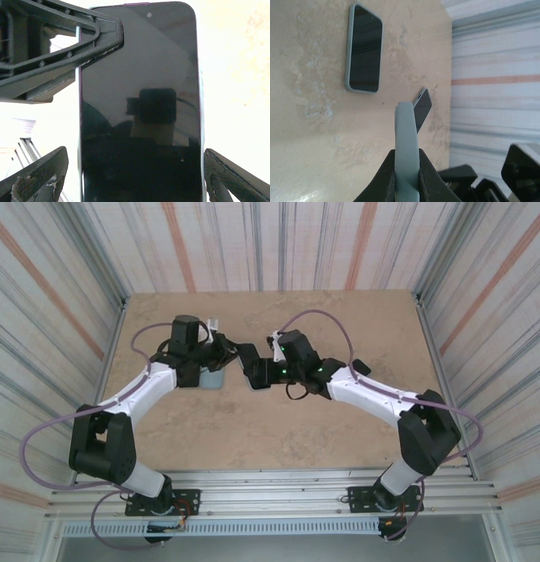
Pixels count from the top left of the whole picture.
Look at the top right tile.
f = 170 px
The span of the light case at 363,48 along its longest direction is 6 inches.
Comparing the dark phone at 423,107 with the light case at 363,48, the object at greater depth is the dark phone.
